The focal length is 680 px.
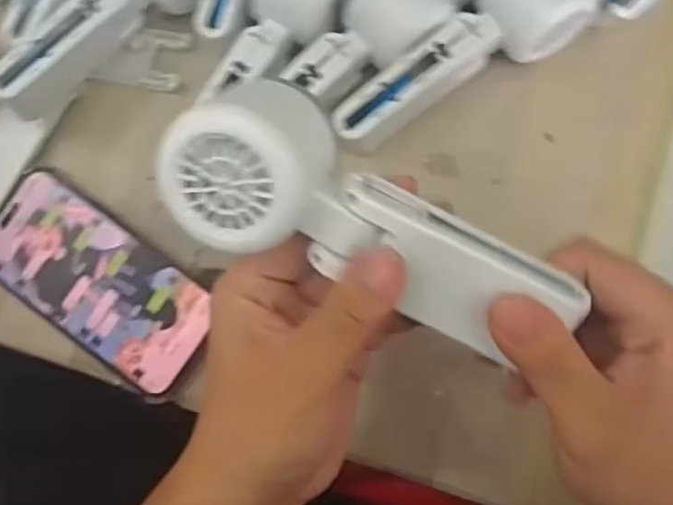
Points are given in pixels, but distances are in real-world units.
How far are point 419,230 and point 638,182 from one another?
0.23 metres

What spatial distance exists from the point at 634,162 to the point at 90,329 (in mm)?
353

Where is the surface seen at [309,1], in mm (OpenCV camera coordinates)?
(-16, -150, 405)

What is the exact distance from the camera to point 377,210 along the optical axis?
24.9cm

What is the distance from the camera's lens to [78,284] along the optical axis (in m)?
0.43

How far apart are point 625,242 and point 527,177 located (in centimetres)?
7.0

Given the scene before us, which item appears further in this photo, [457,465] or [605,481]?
[457,465]

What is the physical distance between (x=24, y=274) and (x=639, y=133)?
15.59 inches

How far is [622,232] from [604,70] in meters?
0.10

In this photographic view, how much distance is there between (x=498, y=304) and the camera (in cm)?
25.2

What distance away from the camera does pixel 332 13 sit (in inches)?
16.07

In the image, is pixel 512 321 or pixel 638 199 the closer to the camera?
pixel 512 321

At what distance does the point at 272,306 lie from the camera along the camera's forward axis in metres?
0.28

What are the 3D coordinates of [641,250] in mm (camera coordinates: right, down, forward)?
(185, -1, 417)

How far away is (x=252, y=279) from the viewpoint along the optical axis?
0.28m

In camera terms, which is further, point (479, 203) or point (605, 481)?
point (479, 203)

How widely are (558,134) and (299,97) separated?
0.22 m

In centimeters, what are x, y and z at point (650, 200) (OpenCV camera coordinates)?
(19.2, -3.2, 41.8)

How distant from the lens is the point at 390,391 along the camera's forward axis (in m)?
0.42

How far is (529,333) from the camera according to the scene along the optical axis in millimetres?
250

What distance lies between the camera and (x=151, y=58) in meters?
0.45
